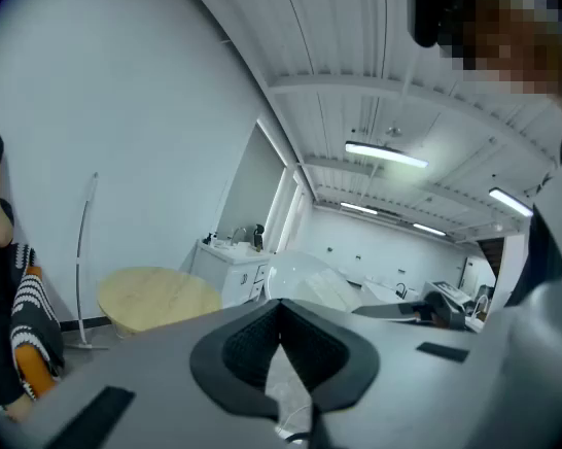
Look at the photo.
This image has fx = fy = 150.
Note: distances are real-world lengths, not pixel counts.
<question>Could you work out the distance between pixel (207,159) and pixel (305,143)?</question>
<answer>2.07m</answer>
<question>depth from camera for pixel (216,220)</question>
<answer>Pixel (216,220) sits about 1.67m away.</answer>
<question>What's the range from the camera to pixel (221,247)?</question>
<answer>The camera is 1.68m from pixel (221,247).</answer>
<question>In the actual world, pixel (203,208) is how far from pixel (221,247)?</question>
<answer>About 0.49m.</answer>
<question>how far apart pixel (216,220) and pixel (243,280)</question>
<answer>Somewhere around 0.72m.</answer>
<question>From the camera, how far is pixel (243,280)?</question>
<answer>That's 1.60m.</answer>
